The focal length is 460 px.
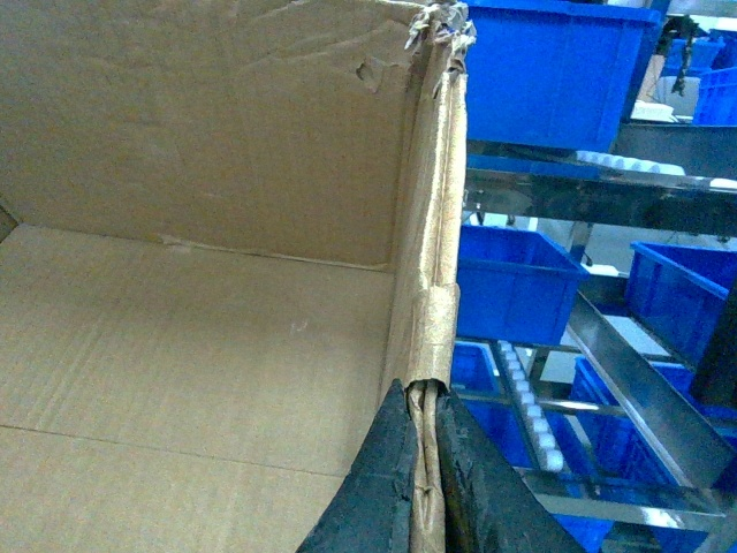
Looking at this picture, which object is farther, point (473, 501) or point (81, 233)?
point (81, 233)

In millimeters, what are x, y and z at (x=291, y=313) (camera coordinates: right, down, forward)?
(-57, 20, 312)

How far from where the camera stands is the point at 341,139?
9.62 inches

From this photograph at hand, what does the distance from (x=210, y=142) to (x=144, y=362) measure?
14.1 cm

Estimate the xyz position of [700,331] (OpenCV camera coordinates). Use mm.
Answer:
(660, 95, 937)

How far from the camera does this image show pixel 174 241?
33.9cm

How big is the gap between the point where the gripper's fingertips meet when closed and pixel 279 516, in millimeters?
176

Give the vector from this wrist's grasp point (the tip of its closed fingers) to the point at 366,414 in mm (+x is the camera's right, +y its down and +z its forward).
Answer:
(-15, 53, 171)

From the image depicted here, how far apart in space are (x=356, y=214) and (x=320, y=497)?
0.17 meters

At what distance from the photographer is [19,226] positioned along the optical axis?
1.138ft

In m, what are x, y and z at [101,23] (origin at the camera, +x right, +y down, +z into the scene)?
(-0.125, -0.119, 0.209)

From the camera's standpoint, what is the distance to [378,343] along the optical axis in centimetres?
30.0

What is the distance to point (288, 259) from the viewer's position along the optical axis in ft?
1.11

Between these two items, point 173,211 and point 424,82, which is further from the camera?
point 173,211

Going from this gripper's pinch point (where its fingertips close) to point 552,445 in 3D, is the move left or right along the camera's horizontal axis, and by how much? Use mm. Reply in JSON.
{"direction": "right", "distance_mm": 235}

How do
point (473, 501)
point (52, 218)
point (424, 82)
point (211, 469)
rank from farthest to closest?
point (52, 218) > point (211, 469) > point (424, 82) > point (473, 501)

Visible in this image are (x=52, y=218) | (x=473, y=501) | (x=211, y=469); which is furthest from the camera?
(x=52, y=218)

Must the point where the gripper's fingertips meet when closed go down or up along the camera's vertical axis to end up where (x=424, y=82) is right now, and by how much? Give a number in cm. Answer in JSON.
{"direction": "up", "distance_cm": 10.6}

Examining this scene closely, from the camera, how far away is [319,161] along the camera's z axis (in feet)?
0.85

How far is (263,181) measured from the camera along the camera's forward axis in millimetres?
278

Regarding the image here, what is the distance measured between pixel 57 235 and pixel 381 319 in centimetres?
25.2

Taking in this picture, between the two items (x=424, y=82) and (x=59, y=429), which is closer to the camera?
(x=424, y=82)

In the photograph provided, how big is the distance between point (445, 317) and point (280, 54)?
0.17 metres

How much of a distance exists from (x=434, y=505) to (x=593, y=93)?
2.233ft

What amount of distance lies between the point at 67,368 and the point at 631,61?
0.70m

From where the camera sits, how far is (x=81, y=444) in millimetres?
255

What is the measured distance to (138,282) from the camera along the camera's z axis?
1.057 feet
